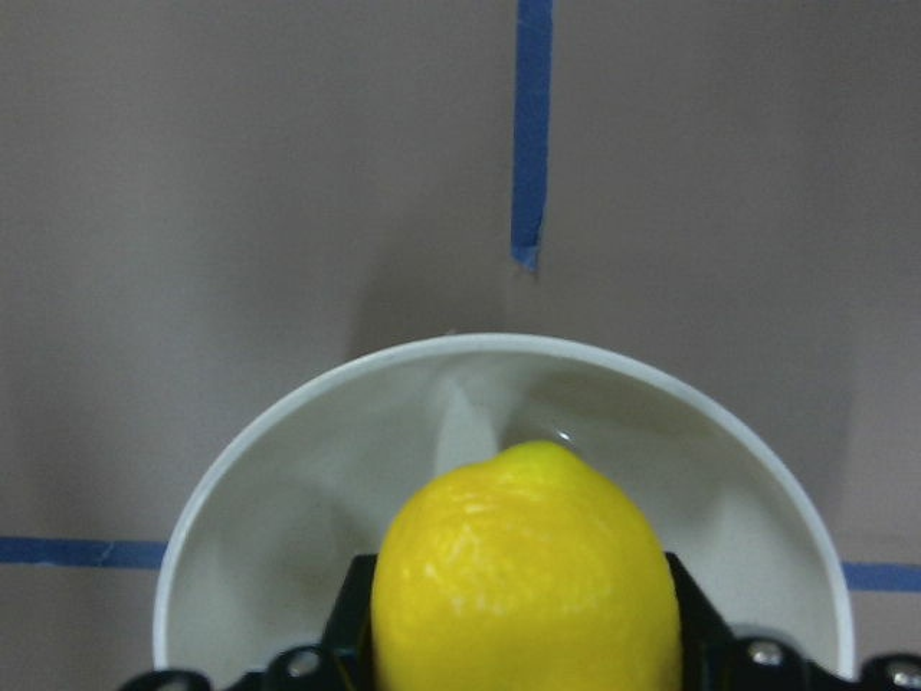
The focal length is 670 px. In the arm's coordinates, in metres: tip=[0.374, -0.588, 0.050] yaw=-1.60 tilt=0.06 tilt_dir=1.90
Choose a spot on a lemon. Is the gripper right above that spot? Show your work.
Lemon: at (523, 576)
Where the gripper would land: (512, 586)
Gap right in the image ≈ 0.001 m
Gap up in the image ≈ 0.019 m
Image right, in the arm's axes = (cos(yaw), sin(yaw)) = (cos(-1.60), sin(-1.60)) = (-0.029, -1.000)
Image up, in the arm's axes = (-sin(yaw), cos(yaw)) = (1.000, -0.029)
Move = gap right × image right + gap up × image up = 0.001 × (-0.029, -1.000) + 0.019 × (1.000, -0.029) = (0.019, -0.002) m
Target = tip + move = (0.374, -0.588) + (0.019, -0.002) = (0.393, -0.590) m
Distance to move = √(0.019² + (-0.002)²) = 0.019 m
Lined up (within 0.02 m)? 0.019 < 0.02, so yes
